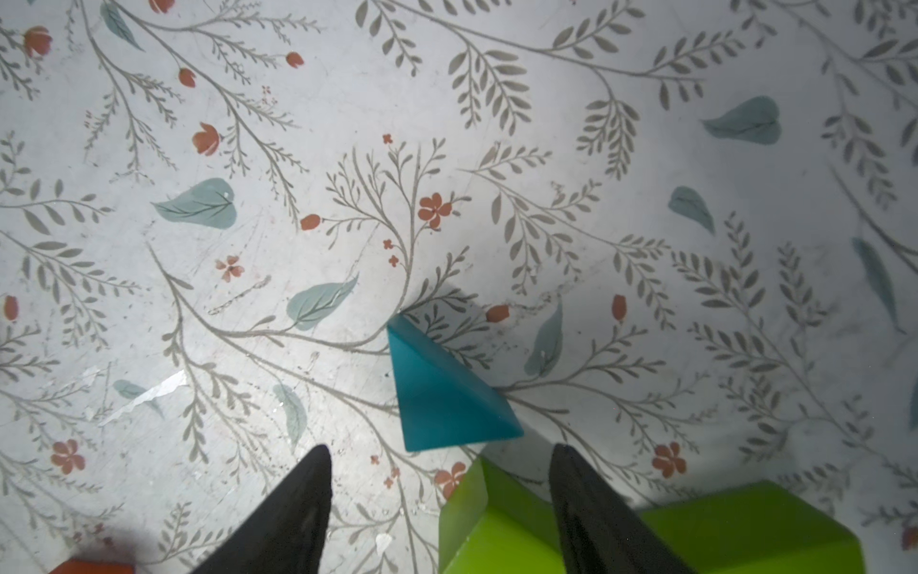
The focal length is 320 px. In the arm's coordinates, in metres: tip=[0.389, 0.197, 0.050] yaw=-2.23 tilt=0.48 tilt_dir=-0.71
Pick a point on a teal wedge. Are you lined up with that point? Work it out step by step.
Teal wedge: at (443, 393)
Spot straight below the gripper: (445, 442)
Offset right in the picture ≈ -0.001 m
Offset up in the picture ≈ 0.016 m
Picture right, in the arm's axes = (cos(yaw), sin(yaw)) = (cos(-2.23), sin(-2.23)) = (-0.612, -0.790)
Picture up, in the arm's axes = (-sin(yaw), cos(yaw)) = (0.790, -0.612)
Move = offset right * picture right + offset up * picture up = -0.001 * (-0.612, -0.790) + 0.016 * (0.790, -0.612) = (0.013, -0.009) m
Target = tip + move = (0.389, 0.197) + (0.013, -0.009) = (0.402, 0.188) m
Distance to move = sqrt(0.013^2 + (-0.009)^2) = 0.016 m
Lined up (within 0.02 m)? 0.016 < 0.02, so yes
